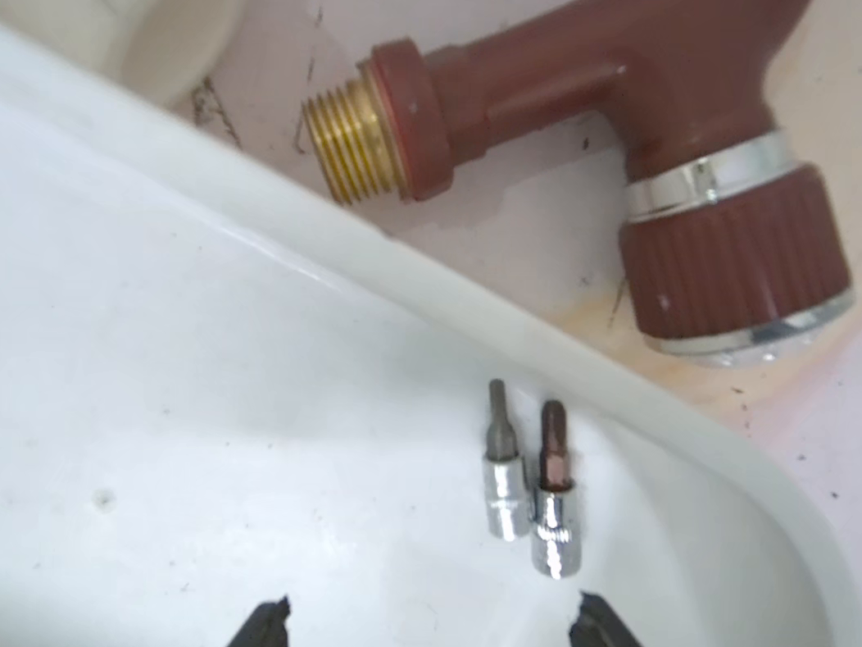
[request] is the gripper right of the brown tap seen at <658, 50>
Return JSON.
[reply] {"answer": false}
[request] tcp to the brown tap seen at <658, 50> along the approach axis, how far
Give it in centimetres. Return JSON.
[reply] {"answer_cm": 4.5}
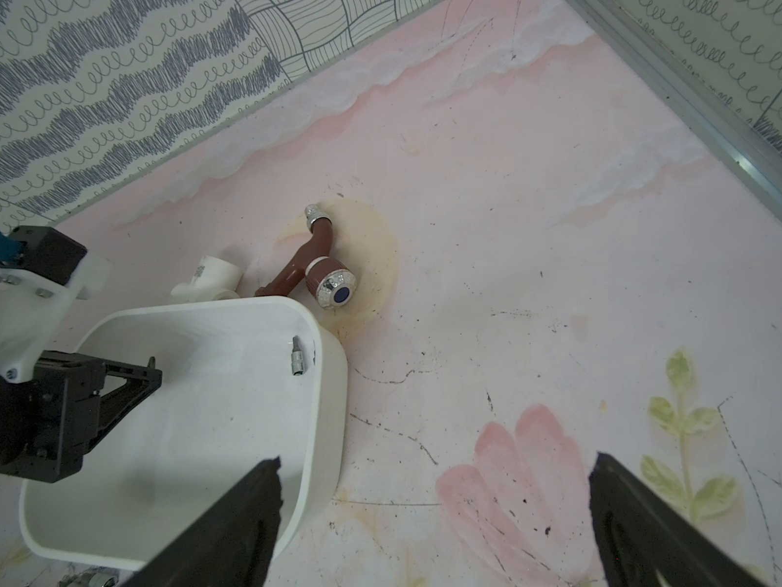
[request] is the gripper right of the brown tap fitting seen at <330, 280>
Return JSON.
[reply] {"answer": true}
[request] tcp to the brown tap fitting along the approach axis, how far
Give it in centimetres. Return JSON.
[reply] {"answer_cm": 18.6}
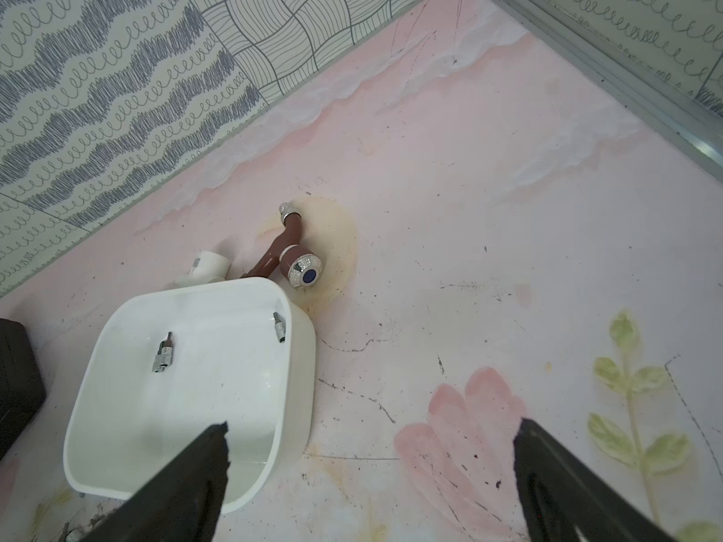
[request] is the gripper right of the brown tap fitting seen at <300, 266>
Return JSON.
[reply] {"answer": true}
[request] tcp to the brown tap fitting along the approach axis, how far
Give it in centimetres. Return JSON.
[reply] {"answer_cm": 20.5}
